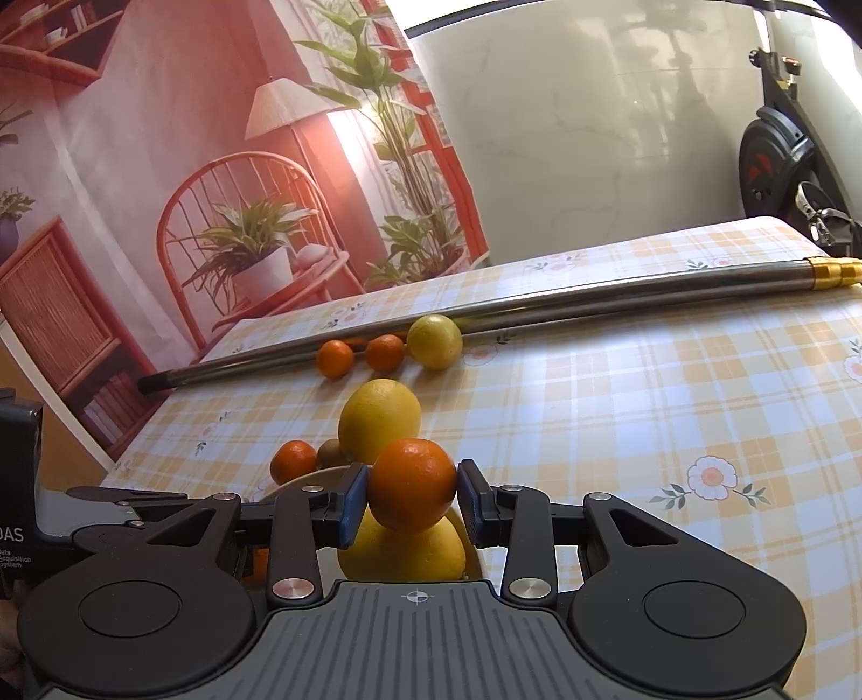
Question: Applying a synthetic depth-of-field filter focused right near the lens, which would lose more detail, the tangerine at (411, 480) or the big lemon at (435, 343)?
Answer: the big lemon

Question: Project the centers of the tangerine at (411, 480) and the metal pole at (599, 297) onto the image's horizontal axis. Which end of the resulting interval, left or right, comes from the metal pole at (599, 297)?
Answer: right

Question: Suppose the tangerine at (411, 480) is centered in the frame; which way should the camera turn to center the metal pole at (599, 297) instead, left or right?
Answer: right

Question: If a robot cleared objects in order of distance from the camera, farthest first, would the tangerine at (411, 480) be cleared before the metal pole at (599, 297)?
Answer: no

